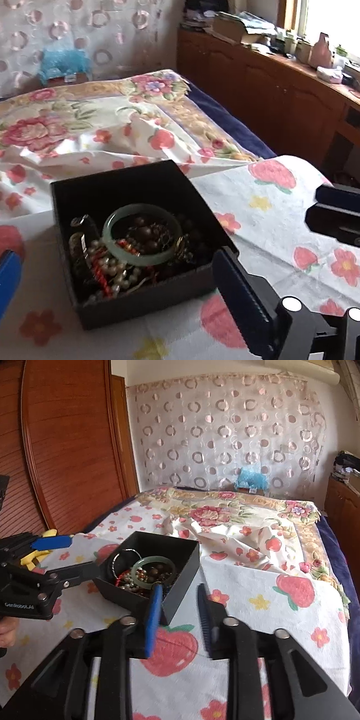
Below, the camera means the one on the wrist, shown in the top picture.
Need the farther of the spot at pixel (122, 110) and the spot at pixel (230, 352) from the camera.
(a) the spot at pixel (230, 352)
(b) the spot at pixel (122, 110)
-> (b)
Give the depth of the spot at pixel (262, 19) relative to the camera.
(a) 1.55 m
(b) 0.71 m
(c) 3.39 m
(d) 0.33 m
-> (a)
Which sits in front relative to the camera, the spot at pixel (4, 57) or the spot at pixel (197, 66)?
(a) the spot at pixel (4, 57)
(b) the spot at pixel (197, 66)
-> (a)
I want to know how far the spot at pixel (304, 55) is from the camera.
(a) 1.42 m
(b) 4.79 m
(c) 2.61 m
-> (a)
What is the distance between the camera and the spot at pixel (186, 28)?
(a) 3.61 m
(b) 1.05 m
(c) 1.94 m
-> (c)
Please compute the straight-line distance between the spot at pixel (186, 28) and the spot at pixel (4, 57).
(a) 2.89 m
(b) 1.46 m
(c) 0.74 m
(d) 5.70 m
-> (b)
